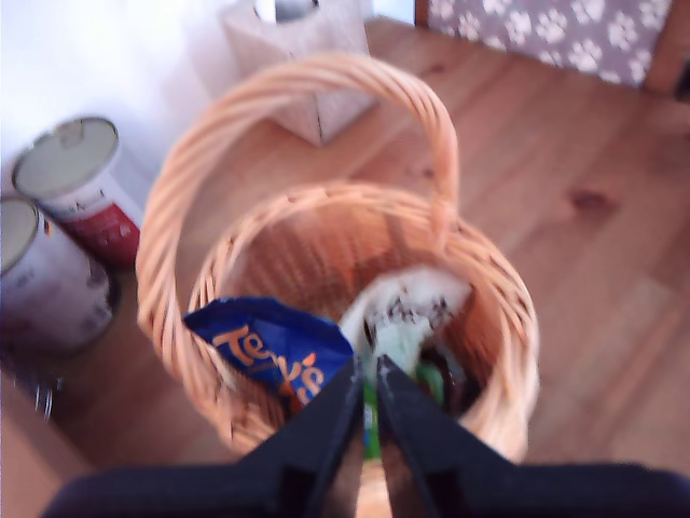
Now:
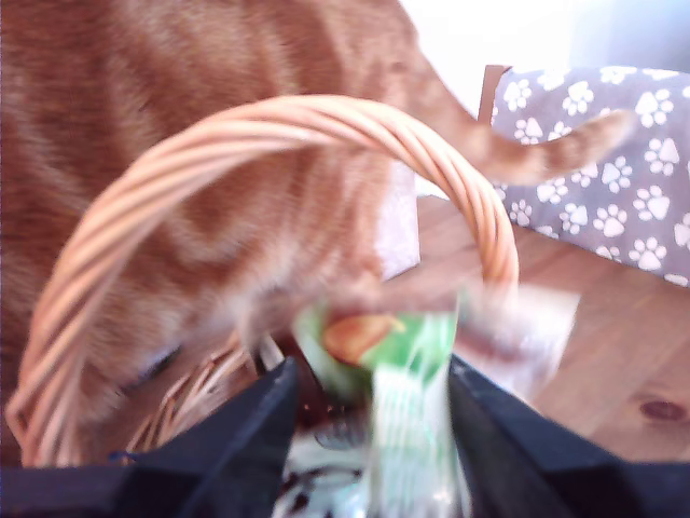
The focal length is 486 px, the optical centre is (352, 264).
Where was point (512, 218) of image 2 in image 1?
[462, 33]
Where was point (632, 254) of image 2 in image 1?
[572, 57]
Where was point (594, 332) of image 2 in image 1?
[536, 143]
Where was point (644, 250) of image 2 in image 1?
[582, 53]
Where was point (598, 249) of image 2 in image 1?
[542, 56]
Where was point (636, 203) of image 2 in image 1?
[574, 6]
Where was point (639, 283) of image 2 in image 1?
[576, 88]
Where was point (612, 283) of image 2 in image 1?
[553, 90]
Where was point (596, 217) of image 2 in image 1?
[539, 24]
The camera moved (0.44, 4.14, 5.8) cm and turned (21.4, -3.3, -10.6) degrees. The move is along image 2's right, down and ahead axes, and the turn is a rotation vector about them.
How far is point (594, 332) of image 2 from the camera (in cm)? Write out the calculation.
In image 1: (536, 143)
Lens distortion: small
Corrected for the turn = (536, 143) rotated by (-21.4, 3.3, 10.6) degrees = (570, 365)
Shift in y = 365 − 332 = 33 px
Pixels from centre = 365 − 264 = 101 px
Depth = (focal length × move down − pixels from centre × move ahead) / shift = (486 × 4.14 − 101 × 5.8) / 33 = (2012.04 − 585.8) / 33 = 1426.24 / 33 = 43.2 cm
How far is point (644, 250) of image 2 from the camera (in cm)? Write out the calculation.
In image 1: (582, 53)
Lens distortion: small
Corrected for the turn = (582, 53) rotated by (-21.4, 3.3, 10.6) degrees = (617, 288)
Shift in y = 288 − 250 = 38 px
Pixels from centre = 288 − 264 = 24 px
Depth = (focal length × move down − pixels from centre × move ahead) / shift = (486 × 4.14 − 24 × 5.8) / 38 = (2012.04 − 139.2) / 38 = 1872.84 / 38 = 49.3 cm
